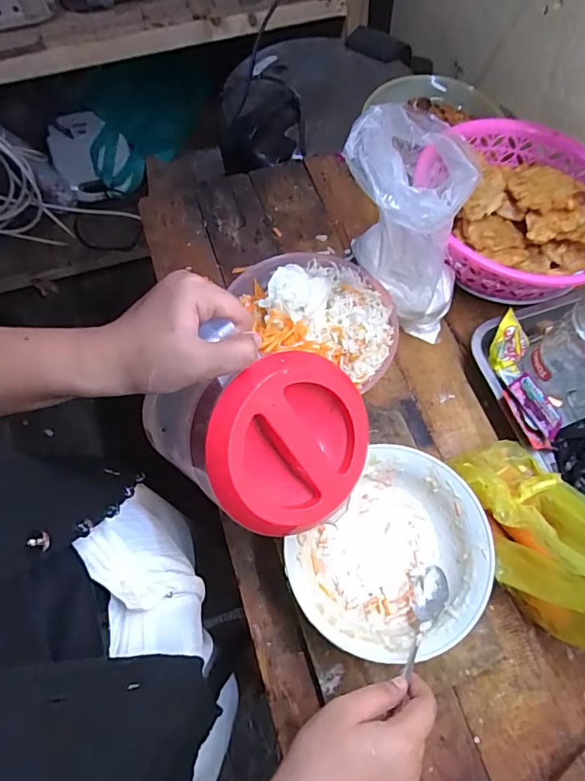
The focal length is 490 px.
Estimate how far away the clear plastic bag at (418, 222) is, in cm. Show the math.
Endpoints: (447, 125), (403, 331)
Physical size ≈ 23.3 cm
Apparent size = √((447 − 403)² + (331 − 125)²) = 211 px
Distance = focal length × physical size / apparent size = 490 × 23.3 / 211 = 54.1 cm
